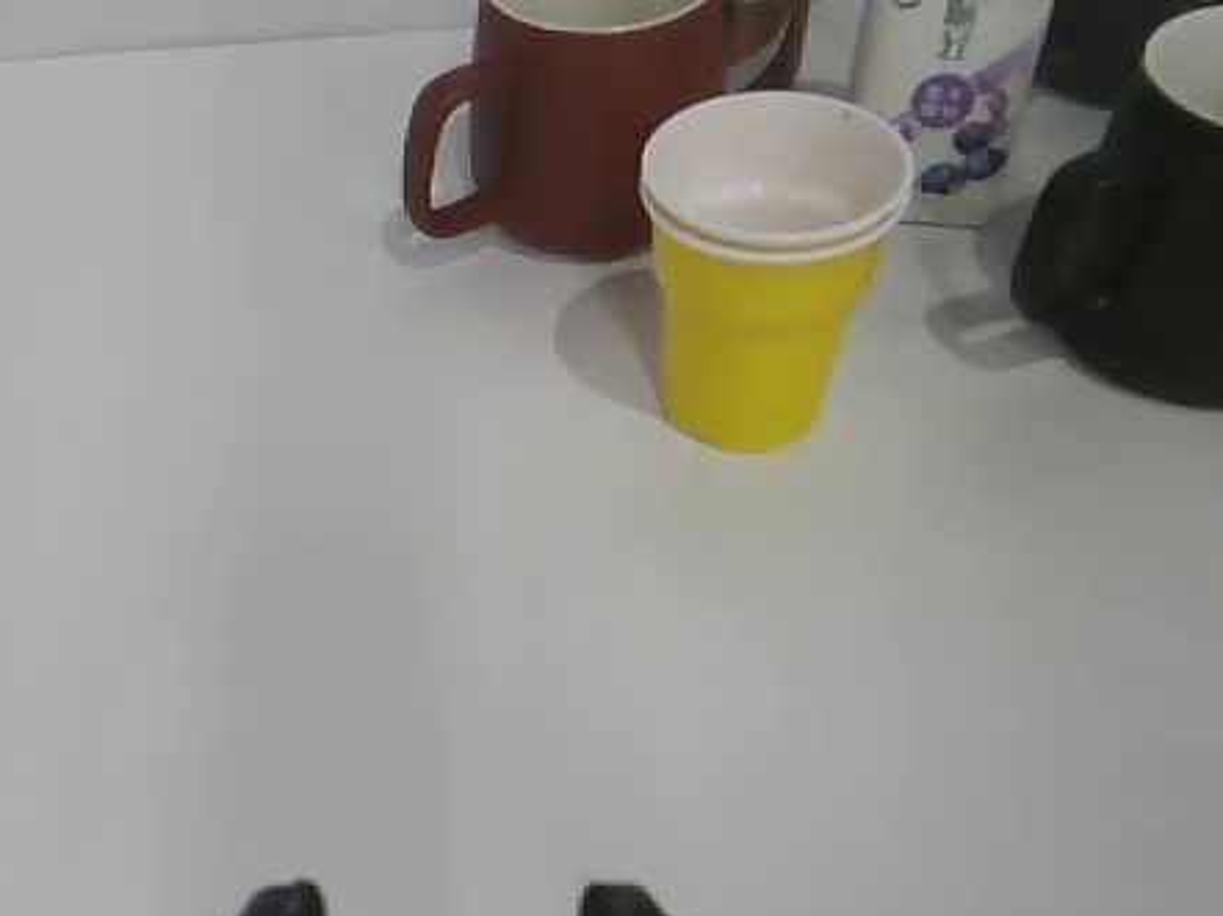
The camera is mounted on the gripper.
Is the yellow cup small enough across to fit a 1 inch opening? Answer yes or no. no
